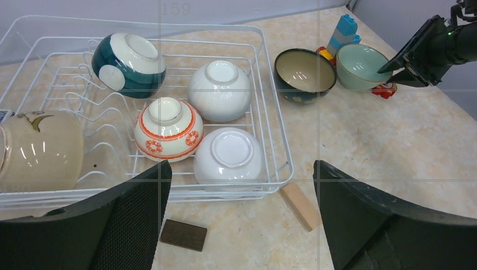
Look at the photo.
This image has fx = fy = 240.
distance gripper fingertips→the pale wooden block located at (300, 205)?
approx 25.8 centimeters
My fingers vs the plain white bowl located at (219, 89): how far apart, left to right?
3.8 centimeters left or so.
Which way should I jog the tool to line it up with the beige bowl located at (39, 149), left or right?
Confirmed: left.
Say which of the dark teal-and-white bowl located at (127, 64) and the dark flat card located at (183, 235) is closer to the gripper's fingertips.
The dark flat card is nearer.
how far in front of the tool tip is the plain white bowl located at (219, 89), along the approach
I'd say 23.0 centimeters.
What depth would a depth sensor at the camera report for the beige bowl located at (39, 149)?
Somewhere near 26.4 centimeters.
